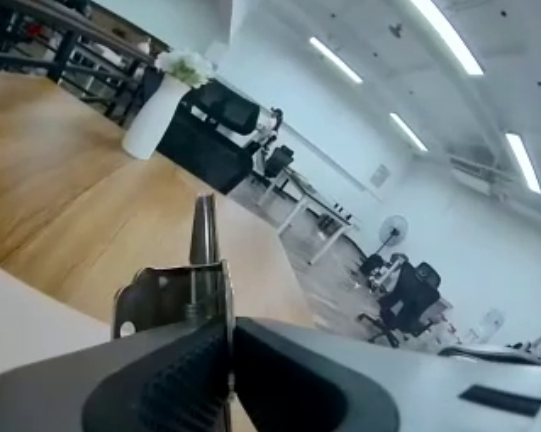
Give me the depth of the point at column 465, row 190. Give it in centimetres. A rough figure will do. 501 cm
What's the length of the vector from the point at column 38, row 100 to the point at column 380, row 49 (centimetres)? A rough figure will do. 516 cm
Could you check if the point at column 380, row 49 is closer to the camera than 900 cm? Yes
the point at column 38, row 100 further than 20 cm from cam Yes
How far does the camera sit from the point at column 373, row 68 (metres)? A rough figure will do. 4.64 m
